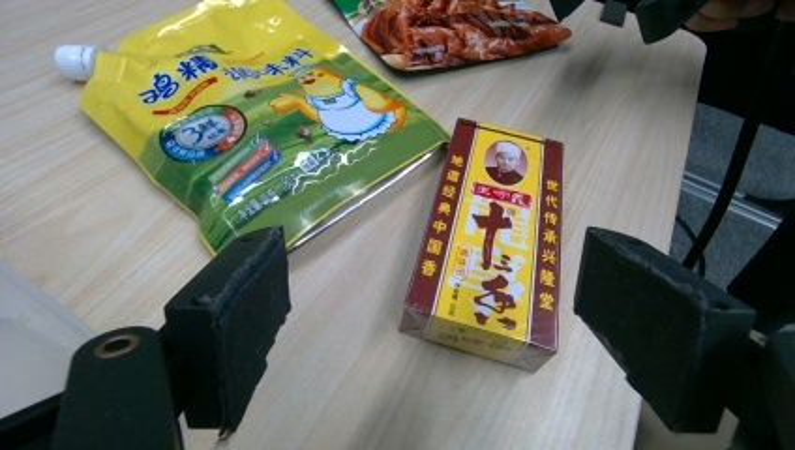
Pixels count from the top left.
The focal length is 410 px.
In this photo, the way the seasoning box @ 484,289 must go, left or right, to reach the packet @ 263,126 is left.
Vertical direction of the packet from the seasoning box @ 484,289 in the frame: up
